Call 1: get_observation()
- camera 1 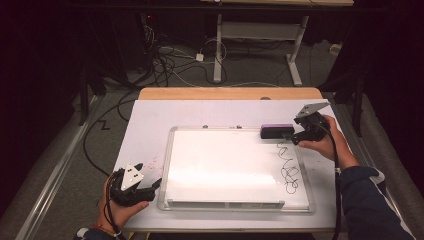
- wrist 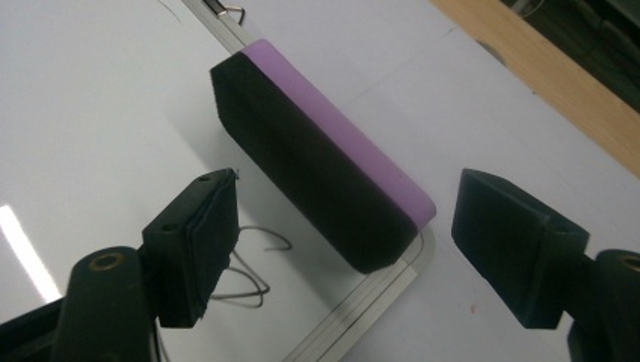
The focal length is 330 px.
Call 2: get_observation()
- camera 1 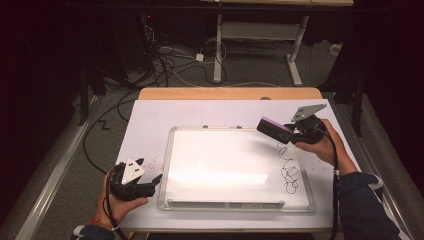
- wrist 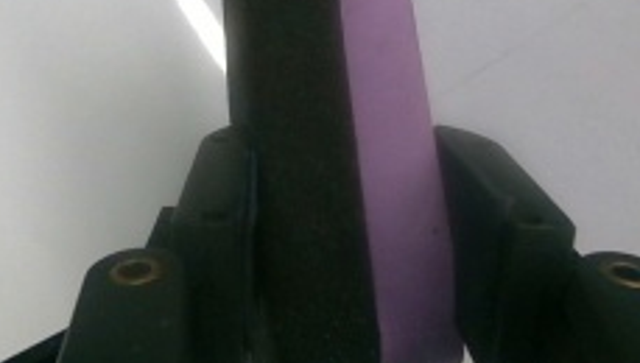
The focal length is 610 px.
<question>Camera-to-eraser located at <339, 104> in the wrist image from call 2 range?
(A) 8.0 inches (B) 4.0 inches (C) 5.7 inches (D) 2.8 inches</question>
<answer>(B) 4.0 inches</answer>
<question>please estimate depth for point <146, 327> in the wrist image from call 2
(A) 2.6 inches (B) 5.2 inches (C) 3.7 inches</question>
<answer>(A) 2.6 inches</answer>
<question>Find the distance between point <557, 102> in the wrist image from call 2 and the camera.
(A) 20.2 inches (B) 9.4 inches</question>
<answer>(B) 9.4 inches</answer>
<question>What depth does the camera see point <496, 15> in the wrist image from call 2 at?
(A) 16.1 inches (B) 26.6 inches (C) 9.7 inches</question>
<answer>(C) 9.7 inches</answer>
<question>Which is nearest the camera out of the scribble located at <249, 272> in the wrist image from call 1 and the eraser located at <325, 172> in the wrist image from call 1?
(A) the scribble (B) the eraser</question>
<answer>(B) the eraser</answer>
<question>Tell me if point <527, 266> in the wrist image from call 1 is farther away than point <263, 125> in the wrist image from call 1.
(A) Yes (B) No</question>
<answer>(B) No</answer>
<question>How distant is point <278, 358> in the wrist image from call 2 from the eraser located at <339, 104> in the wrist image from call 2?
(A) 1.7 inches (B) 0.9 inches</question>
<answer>(A) 1.7 inches</answer>
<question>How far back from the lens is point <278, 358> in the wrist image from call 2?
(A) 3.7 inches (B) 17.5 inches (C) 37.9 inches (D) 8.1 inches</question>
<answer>(A) 3.7 inches</answer>
